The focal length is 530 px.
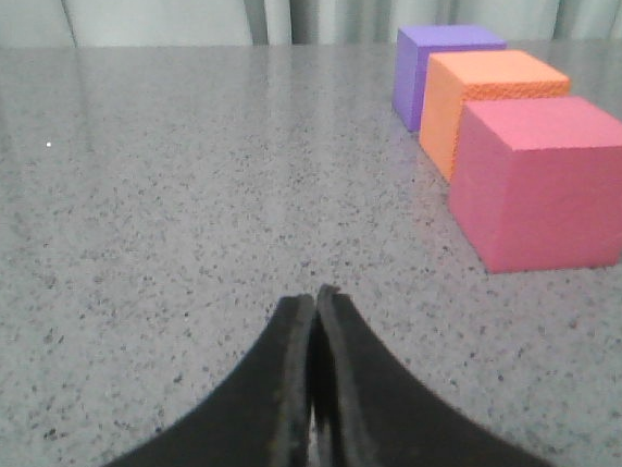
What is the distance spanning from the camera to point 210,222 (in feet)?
0.91

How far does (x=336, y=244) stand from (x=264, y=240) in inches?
1.39

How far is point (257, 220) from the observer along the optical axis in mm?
279

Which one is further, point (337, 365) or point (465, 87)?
point (465, 87)

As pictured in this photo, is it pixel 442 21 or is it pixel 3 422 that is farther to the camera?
pixel 442 21

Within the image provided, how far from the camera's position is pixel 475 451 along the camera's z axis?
0.205 ft

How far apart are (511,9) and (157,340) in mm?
578

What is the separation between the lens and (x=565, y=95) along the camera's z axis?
288 millimetres

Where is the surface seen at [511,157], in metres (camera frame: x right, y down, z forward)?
(0.080, -0.030, 0.213)

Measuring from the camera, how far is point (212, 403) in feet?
0.24

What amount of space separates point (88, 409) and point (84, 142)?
0.24 m

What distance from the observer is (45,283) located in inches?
9.28

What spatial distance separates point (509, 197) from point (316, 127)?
7.69 inches

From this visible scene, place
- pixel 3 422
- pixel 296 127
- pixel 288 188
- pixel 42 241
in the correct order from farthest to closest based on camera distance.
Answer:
pixel 296 127 → pixel 288 188 → pixel 42 241 → pixel 3 422

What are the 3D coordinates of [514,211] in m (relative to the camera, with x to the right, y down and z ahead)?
(0.086, -0.009, 0.225)

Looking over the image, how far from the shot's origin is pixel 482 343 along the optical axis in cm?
20.3

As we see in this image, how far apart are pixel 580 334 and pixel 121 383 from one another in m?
0.17

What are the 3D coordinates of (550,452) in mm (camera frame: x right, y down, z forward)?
(72, 65, 165)

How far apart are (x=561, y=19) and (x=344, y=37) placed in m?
0.26

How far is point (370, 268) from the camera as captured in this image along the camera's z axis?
0.24m

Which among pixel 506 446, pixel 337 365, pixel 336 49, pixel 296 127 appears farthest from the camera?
pixel 336 49

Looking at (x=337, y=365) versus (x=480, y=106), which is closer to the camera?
(x=337, y=365)

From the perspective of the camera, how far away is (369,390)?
77 millimetres
